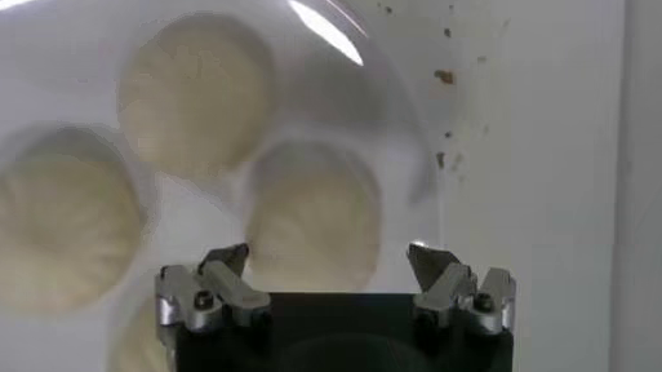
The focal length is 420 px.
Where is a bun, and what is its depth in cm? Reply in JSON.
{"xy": [315, 215], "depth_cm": 25.2}
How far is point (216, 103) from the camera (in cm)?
23.9
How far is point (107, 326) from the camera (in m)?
0.23
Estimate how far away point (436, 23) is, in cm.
27.4
